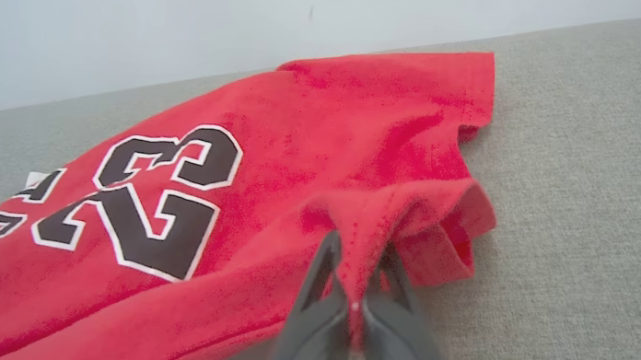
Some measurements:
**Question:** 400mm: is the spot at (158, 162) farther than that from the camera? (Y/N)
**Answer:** N.

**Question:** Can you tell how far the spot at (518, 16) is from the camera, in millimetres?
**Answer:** I'd estimate 493mm.

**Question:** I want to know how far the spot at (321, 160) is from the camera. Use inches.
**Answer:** Roughly 9.6in.

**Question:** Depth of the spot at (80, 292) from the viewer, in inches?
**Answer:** 7.4in, roughly.

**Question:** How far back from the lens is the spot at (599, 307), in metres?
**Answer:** That's 0.154m.

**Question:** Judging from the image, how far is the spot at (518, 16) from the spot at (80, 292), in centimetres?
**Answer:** approx 49.3cm

